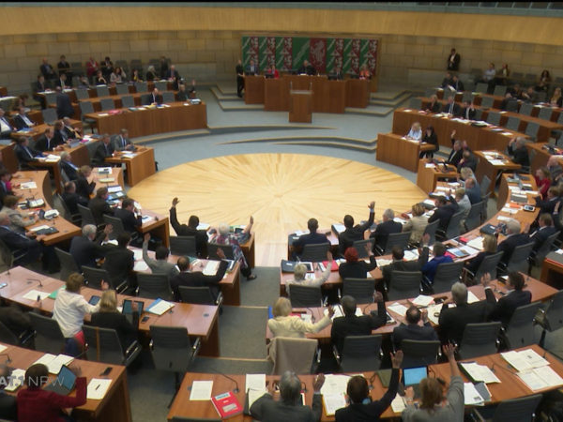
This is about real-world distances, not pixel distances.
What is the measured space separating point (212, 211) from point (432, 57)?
51.7 feet

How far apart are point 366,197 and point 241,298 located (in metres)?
5.74

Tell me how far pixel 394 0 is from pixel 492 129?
31.8 ft

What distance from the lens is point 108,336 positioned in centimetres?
590

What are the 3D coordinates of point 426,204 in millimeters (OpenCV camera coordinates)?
(3143, -132, 10773)

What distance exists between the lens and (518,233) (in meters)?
8.44

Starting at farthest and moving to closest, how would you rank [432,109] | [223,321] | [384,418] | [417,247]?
[432,109]
[417,247]
[223,321]
[384,418]

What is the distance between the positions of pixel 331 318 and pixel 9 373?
12.3 feet

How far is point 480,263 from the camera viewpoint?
794 centimetres

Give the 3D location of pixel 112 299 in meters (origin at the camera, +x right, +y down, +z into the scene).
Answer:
(-2.03, 1.06, 6.04)

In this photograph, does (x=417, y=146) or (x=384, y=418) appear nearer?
(x=384, y=418)

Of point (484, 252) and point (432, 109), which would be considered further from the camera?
point (432, 109)

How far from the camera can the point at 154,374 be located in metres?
6.68

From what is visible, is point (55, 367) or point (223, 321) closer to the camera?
point (55, 367)

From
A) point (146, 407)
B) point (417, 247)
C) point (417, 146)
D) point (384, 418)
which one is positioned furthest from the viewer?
point (417, 146)

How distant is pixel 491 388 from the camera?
5.30m

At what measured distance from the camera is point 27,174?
37.9 ft

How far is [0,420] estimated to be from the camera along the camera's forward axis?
174 inches

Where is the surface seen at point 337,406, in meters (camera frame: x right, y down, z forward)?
(0.56, 1.96, 5.01)

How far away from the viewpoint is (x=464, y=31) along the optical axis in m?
19.8

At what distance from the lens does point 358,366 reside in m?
6.06

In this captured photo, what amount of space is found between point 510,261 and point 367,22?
52.1ft

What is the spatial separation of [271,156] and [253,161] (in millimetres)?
796
